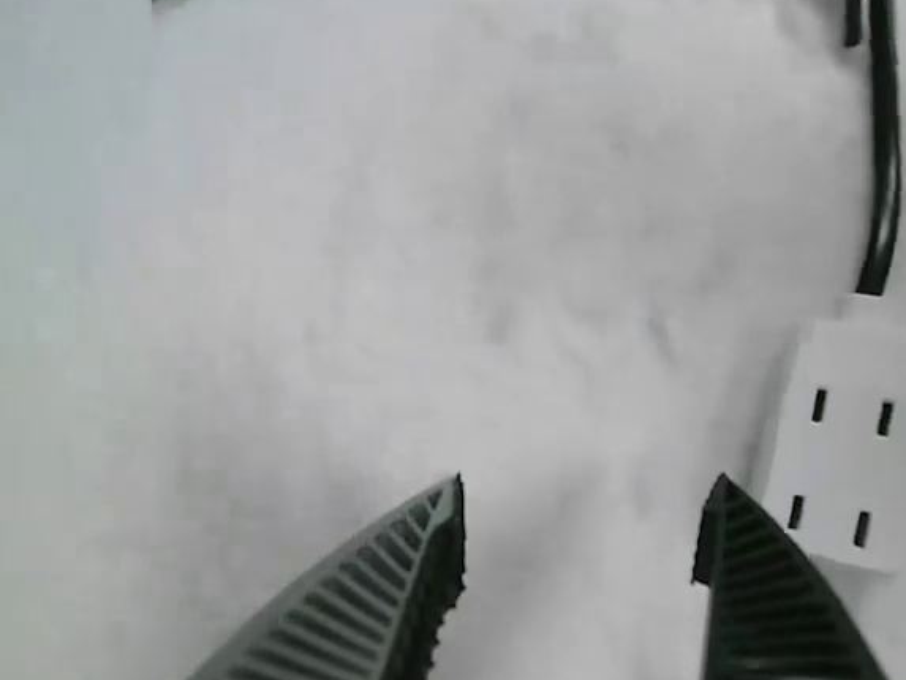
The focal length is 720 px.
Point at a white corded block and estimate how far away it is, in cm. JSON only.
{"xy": [845, 459], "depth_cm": 14.3}
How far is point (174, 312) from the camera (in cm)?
18.3
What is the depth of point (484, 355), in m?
0.161
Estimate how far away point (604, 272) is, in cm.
15.5
